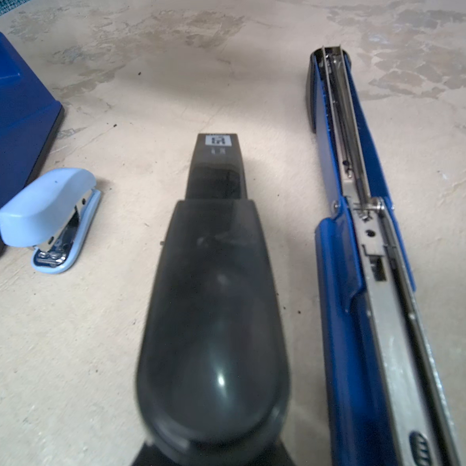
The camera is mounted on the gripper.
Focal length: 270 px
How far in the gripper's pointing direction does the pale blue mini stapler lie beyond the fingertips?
6.5 cm
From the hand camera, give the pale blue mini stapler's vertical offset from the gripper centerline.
up 3.1 cm
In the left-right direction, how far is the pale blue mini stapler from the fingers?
left 8.3 cm
